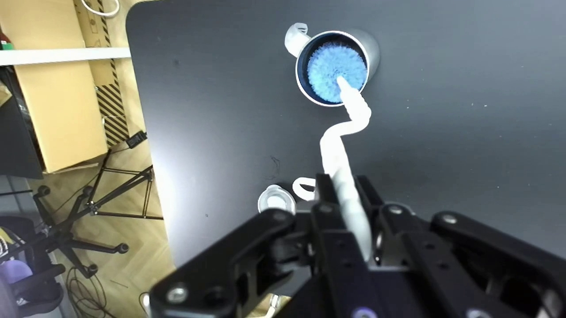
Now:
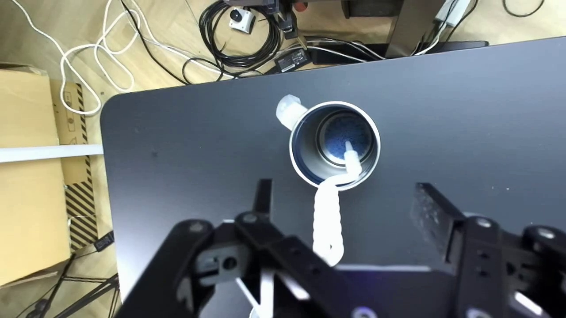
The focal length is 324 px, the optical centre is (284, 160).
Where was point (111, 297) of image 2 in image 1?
[145, 187]
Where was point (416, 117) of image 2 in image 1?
[415, 35]
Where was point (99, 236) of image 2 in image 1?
[130, 134]
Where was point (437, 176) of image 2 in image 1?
[426, 92]
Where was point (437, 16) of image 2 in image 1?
out of view
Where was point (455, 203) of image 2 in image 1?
[438, 118]
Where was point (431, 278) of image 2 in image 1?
on the gripper
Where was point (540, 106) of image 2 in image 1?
[533, 29]
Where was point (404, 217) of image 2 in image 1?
[393, 128]
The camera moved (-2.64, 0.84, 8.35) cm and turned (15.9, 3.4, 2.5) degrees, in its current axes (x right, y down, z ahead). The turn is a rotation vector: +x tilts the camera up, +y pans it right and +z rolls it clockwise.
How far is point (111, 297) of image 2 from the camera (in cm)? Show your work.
Same point in image 1: (145, 187)
Lens distortion: small
Corrected for the turn = (145, 187) rotated by (-15.9, -3.4, -2.5) degrees = (114, 292)
Shift in y = 292 - 297 = -5 px, too small to triangulate
Estimated depth: about 155.9 cm
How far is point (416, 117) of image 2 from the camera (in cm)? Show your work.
Same point in image 1: (415, 35)
Lens distortion: small
Corrected for the turn = (415, 35) rotated by (-15.9, -3.4, -2.5) degrees = (382, 127)
Shift in x = 382 - 416 = -34 px
Pixels from centre = 382 - 284 = 98 px
Depth = (focal length * move right - pixels from centre * move ahead) / shift = (324 * (-2.64) - 98 * 8.35) / (-34) = (-855.36 - 818.3) / (-34) = -1673.66 / (-34) = 49.2 cm
